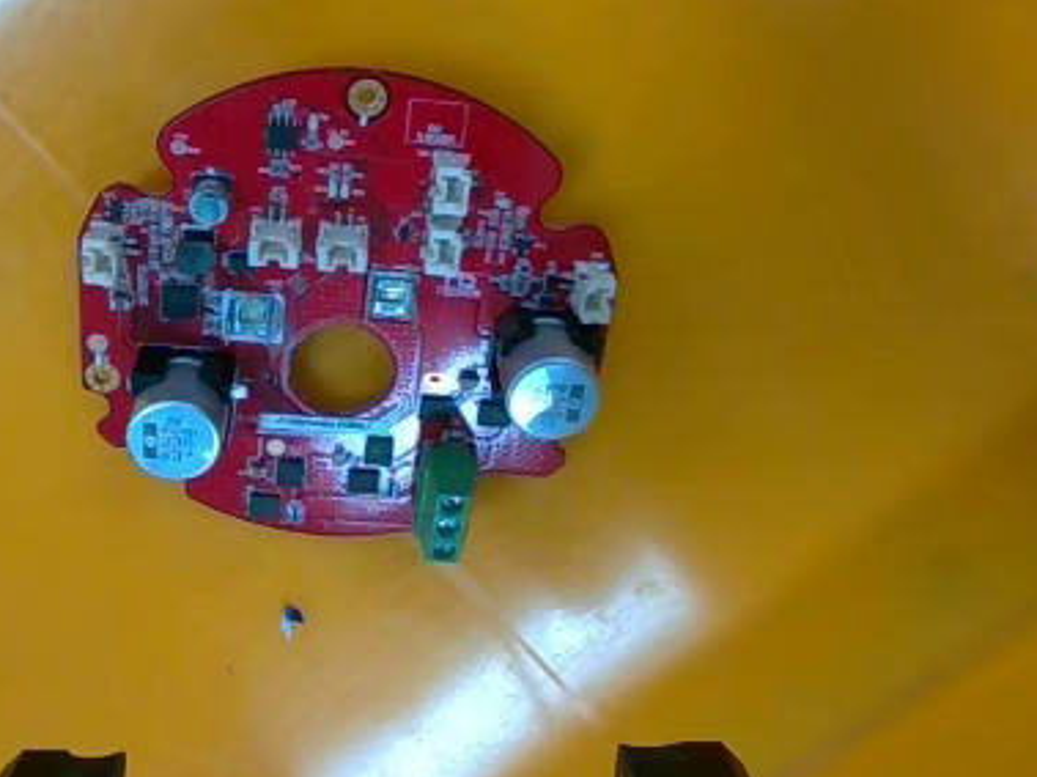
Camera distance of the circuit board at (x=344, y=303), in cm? 18.4
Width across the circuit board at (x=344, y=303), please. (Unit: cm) 8.7
